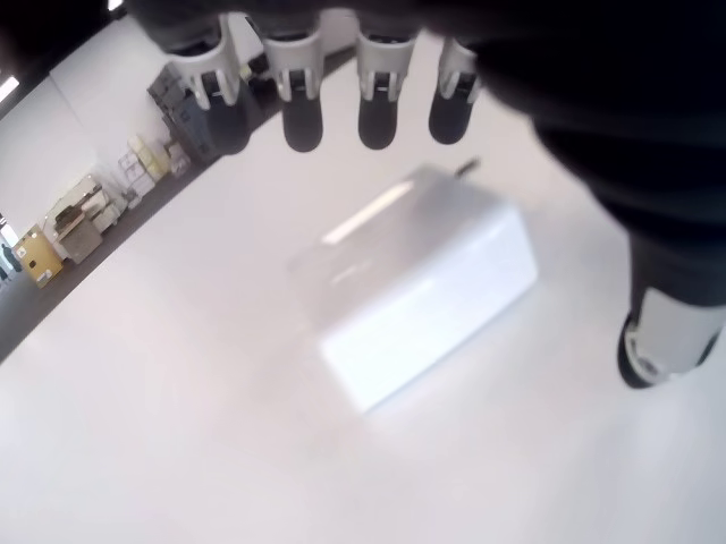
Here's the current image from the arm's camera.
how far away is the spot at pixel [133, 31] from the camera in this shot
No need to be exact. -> The depth is 4.4 m.
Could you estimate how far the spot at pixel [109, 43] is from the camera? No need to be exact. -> Roughly 4.2 m.
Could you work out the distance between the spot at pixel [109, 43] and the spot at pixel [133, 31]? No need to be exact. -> Just about 0.3 m.
